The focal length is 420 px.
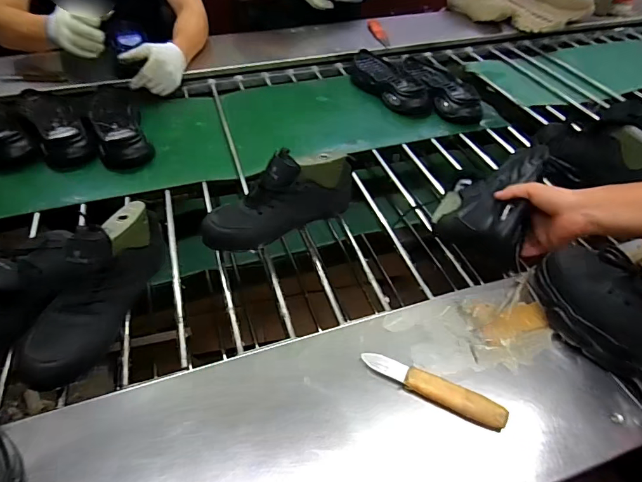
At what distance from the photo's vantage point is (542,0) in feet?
4.305

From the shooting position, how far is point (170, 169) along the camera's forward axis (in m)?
0.802

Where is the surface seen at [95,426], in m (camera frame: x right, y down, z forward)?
(-0.233, 0.192, 0.432)

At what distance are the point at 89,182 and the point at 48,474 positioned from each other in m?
0.533

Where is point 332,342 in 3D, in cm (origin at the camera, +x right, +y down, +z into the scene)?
(1.4, 12.4, 51.2)

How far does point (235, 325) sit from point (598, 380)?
0.455 metres

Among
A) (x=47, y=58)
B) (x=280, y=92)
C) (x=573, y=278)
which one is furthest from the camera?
(x=47, y=58)

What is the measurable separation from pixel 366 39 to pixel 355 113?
0.363 meters

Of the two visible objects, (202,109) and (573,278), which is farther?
(202,109)

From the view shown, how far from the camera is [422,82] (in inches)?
39.61

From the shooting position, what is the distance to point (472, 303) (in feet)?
1.846

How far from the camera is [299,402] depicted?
46.6 cm

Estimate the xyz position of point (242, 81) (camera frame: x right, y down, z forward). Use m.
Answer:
(-0.201, -0.406, 1.065)

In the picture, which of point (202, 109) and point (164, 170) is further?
point (202, 109)

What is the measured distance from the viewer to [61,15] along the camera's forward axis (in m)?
0.829

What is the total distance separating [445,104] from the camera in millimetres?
946

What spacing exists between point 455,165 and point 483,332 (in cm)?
41.3

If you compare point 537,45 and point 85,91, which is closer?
point 85,91

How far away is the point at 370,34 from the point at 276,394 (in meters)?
1.092

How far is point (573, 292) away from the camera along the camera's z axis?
0.500 metres

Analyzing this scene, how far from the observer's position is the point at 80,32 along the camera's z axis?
2.748 ft

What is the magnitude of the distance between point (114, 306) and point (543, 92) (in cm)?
110.5

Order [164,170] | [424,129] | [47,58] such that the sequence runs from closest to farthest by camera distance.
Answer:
[164,170] → [424,129] → [47,58]
